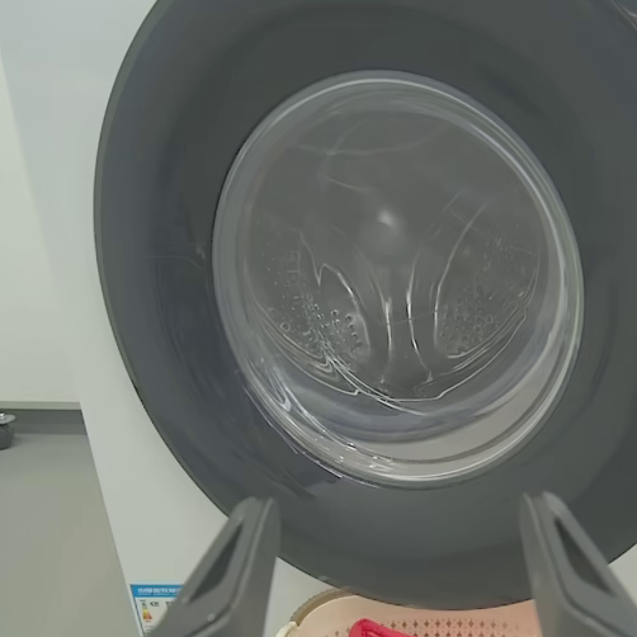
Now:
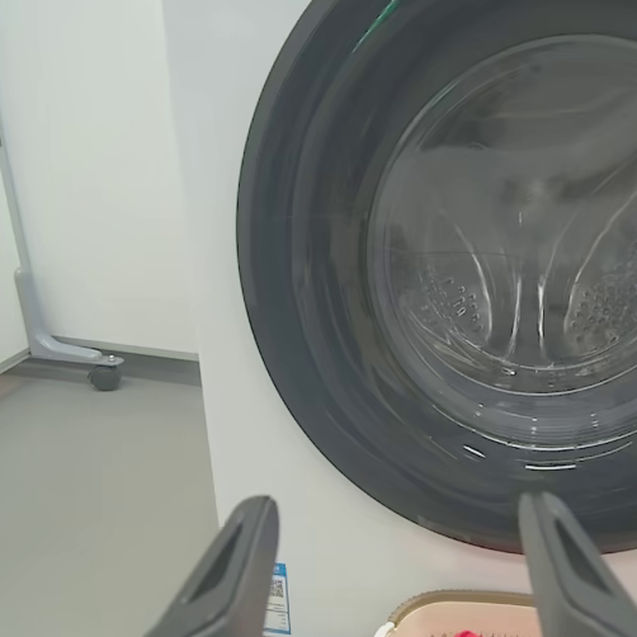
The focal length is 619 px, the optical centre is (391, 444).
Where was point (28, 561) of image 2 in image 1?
out of view
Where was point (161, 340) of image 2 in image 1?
[46, 393]
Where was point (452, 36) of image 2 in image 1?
[279, 90]
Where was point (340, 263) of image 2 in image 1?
[207, 296]
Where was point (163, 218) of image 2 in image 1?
[42, 273]
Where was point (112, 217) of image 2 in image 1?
out of view
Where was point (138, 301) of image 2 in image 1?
[26, 356]
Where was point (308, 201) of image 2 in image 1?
[169, 242]
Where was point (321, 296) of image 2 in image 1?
[193, 328]
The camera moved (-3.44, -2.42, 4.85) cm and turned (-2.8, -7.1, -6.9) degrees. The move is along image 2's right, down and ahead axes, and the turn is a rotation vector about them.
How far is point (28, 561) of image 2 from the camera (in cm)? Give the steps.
In image 1: out of view, so can't triangulate
Depth ≈ 68.9 cm
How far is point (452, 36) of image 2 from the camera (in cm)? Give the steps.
In image 1: (279, 90)
Lens distortion: too large to triangulate
Depth ≈ 40.5 cm
